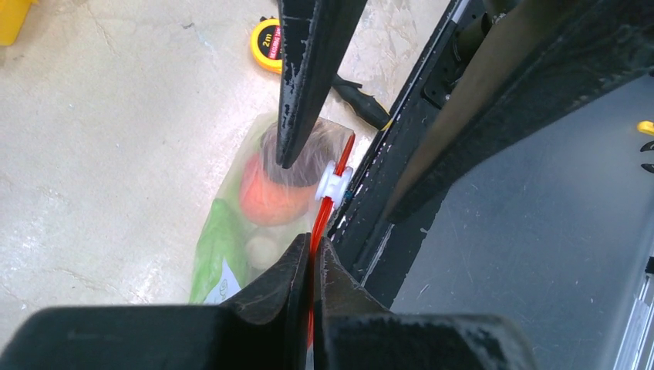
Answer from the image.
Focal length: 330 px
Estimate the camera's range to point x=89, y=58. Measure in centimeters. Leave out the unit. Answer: 34.3
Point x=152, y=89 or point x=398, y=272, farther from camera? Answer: point x=398, y=272
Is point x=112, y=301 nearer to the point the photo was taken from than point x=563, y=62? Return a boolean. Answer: false
